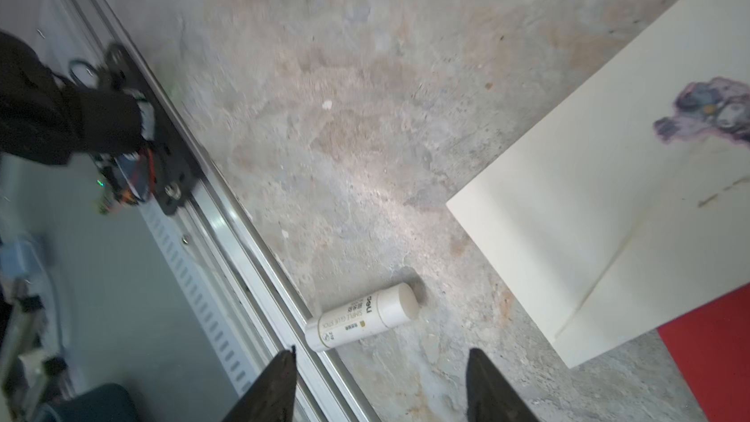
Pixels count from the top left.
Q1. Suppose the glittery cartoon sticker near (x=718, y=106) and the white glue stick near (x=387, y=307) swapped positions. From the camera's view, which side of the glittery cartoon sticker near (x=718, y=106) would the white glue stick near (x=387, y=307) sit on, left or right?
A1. Right

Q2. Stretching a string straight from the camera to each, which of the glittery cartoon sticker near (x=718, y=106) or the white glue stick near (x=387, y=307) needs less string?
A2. The glittery cartoon sticker

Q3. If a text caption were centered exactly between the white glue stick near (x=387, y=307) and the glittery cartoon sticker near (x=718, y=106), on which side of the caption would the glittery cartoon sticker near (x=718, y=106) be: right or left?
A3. Right

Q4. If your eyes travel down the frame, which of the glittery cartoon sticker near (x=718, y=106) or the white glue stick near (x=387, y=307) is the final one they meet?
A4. The white glue stick

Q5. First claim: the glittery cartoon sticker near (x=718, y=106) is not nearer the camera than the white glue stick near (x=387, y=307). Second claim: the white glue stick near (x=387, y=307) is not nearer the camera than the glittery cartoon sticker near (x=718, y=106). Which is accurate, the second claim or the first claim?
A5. The second claim

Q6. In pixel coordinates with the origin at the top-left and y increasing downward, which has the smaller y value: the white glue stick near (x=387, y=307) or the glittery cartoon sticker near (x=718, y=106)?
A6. The glittery cartoon sticker

